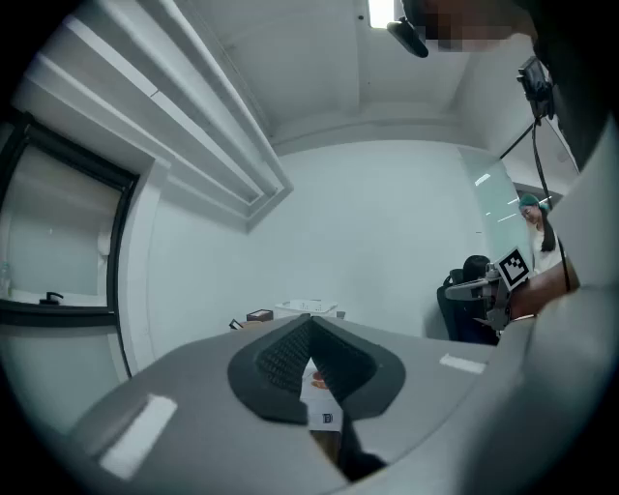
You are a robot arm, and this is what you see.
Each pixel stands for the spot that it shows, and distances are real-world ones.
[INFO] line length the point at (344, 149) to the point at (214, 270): 1.74 m
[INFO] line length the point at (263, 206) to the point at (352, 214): 0.93 m
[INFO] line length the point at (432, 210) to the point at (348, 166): 0.92 m
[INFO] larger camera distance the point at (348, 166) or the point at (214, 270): the point at (348, 166)
